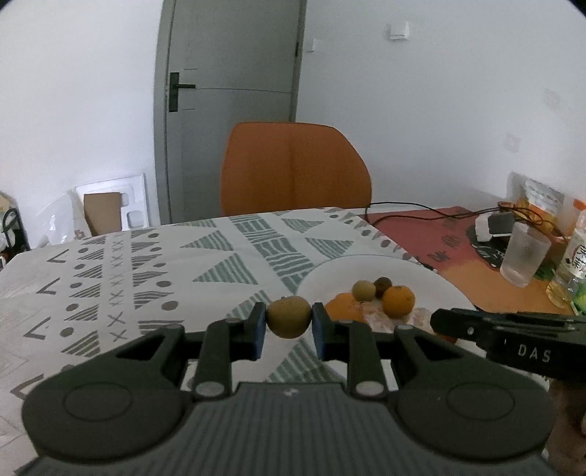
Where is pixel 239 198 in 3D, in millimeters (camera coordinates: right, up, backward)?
(-125, 113, -655)

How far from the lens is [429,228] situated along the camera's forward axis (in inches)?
21.60

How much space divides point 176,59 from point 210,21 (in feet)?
0.996

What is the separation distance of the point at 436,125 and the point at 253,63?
1136 millimetres

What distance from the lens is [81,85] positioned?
96.1cm

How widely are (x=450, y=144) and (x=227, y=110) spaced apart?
1.222 m

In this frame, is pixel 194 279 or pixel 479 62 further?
pixel 479 62

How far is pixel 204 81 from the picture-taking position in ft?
4.232

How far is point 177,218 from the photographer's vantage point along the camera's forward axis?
5.248 ft

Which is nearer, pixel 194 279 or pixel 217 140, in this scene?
pixel 194 279

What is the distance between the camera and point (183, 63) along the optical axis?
1.183 meters

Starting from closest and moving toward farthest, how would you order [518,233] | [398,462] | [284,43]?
[398,462] < [518,233] < [284,43]

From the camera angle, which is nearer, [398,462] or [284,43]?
[398,462]

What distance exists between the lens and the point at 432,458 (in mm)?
34

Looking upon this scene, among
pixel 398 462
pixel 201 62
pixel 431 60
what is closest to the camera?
pixel 398 462

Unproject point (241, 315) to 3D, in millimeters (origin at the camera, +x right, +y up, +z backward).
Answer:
(-50, -72, -271)

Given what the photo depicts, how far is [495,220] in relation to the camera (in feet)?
1.605

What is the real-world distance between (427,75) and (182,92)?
1236 mm

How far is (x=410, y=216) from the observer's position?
1.946 ft

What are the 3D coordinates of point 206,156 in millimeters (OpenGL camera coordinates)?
(-503, 525, -1510)

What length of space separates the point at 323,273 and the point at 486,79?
2.713 feet

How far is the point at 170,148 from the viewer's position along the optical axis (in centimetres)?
139.1

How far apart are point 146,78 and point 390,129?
4.215ft
